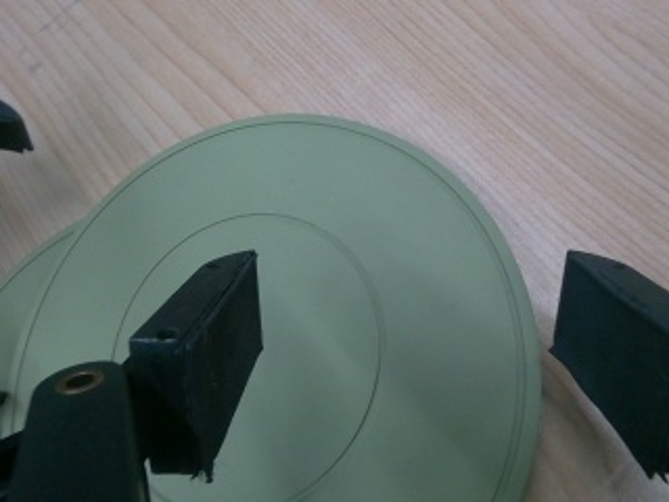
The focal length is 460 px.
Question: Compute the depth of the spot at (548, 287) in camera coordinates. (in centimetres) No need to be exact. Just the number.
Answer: 12

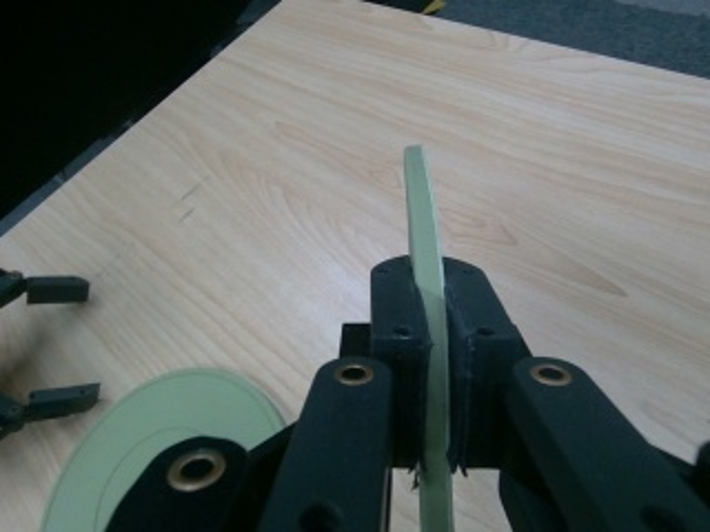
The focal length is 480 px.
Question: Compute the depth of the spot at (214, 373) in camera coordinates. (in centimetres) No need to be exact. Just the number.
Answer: 31

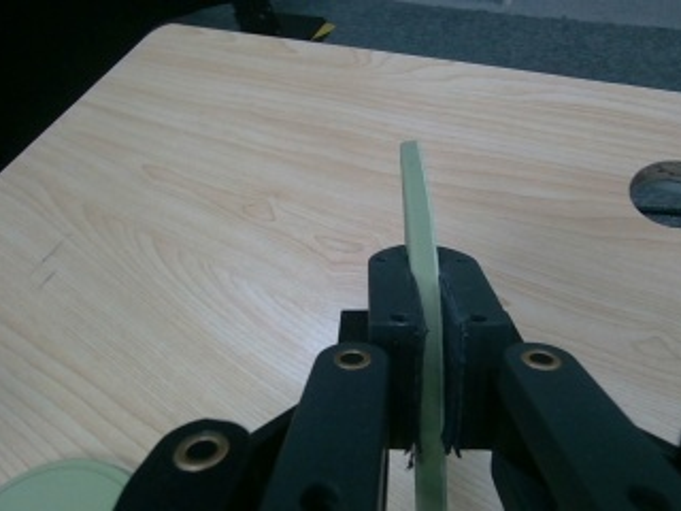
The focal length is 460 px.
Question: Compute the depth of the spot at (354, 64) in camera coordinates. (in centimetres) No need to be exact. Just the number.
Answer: 40

